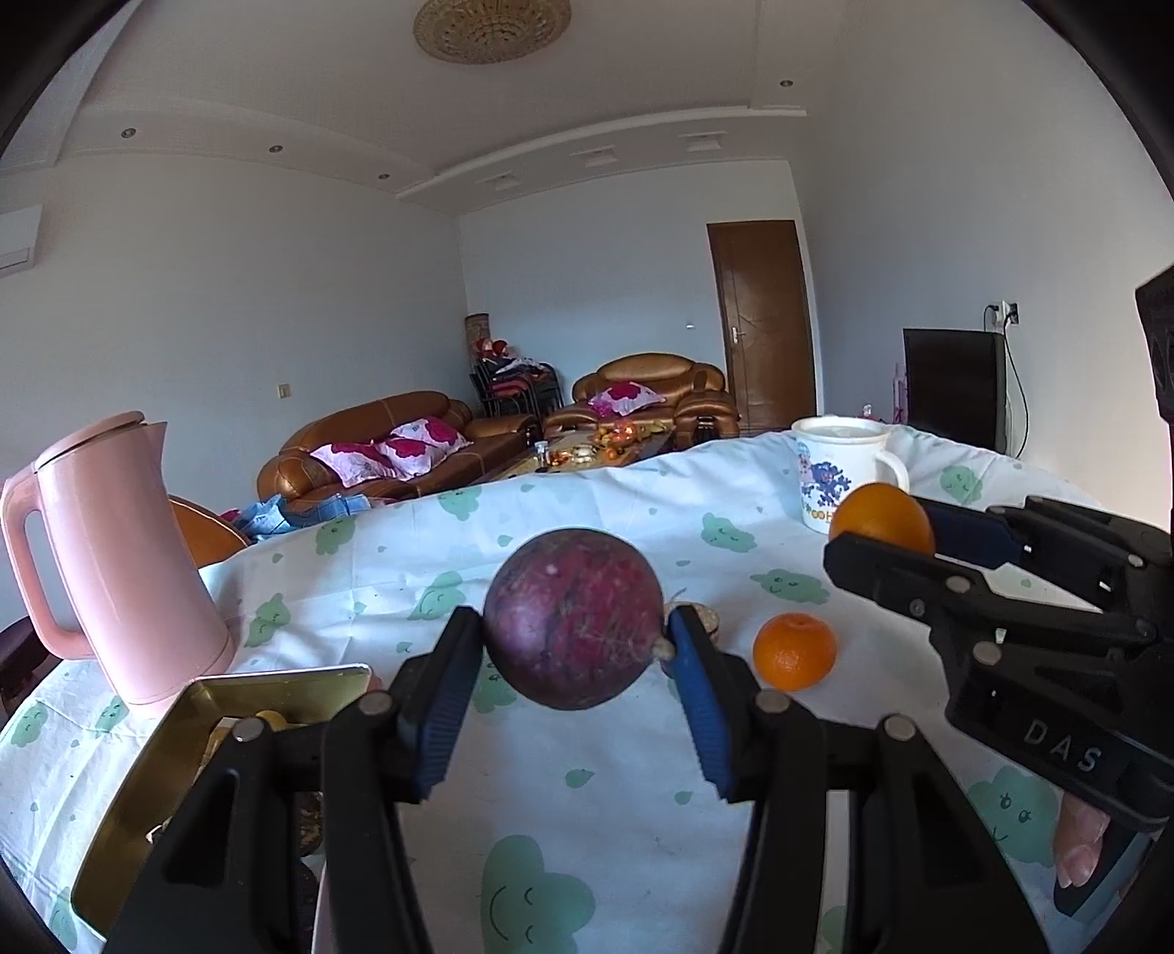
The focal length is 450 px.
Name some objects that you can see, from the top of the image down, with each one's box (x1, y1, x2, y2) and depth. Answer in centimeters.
- brown wooden door: [708, 220, 816, 434], 363.3 cm
- brown leather sofa: [544, 353, 739, 449], 360.0 cm
- pink and white pillow: [588, 382, 666, 418], 346.2 cm
- brown leather sofa: [257, 391, 539, 504], 212.5 cm
- white mug: [792, 415, 910, 534], 33.4 cm
- pink and white pillow: [390, 417, 471, 453], 300.4 cm
- wooden coffee table: [474, 428, 674, 484], 220.1 cm
- pink and white pillow: [376, 437, 453, 480], 257.6 cm
- pink and white pillow: [310, 443, 399, 488], 222.5 cm

